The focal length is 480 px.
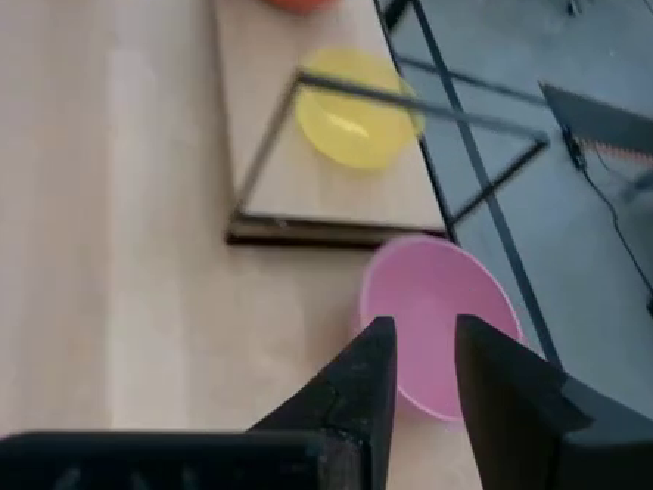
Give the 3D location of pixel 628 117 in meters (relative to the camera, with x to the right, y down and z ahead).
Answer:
(1.999, -0.847, 2.961)

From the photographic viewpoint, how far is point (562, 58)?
296.8 cm

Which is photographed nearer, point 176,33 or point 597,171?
point 176,33

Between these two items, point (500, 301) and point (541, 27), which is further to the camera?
point (541, 27)

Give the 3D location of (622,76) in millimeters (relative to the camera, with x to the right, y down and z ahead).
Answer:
(2158, -1234, 3267)

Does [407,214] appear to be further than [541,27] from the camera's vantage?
No

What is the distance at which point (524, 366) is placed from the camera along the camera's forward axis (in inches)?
2.92

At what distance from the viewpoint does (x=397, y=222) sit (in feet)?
1.399

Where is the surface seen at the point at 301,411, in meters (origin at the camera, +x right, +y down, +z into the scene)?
(-0.003, 0.022, 0.063)

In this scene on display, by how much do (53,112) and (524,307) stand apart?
1.678 meters

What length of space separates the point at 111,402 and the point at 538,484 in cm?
30.8

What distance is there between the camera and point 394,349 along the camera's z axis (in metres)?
0.086

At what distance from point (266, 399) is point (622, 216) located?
2554 mm

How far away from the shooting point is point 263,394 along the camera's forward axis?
0.352 metres

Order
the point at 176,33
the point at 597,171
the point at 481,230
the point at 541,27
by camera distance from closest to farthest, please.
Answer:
the point at 176,33 → the point at 481,230 → the point at 597,171 → the point at 541,27

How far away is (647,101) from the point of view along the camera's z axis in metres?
3.239

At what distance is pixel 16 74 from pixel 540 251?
1.921 m

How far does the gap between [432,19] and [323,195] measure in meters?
2.470

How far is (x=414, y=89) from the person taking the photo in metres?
2.112

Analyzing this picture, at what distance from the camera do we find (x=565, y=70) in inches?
114.30

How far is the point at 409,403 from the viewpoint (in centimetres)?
32.1

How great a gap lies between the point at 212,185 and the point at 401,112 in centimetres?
19.5

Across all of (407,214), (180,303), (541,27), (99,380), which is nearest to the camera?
(99,380)
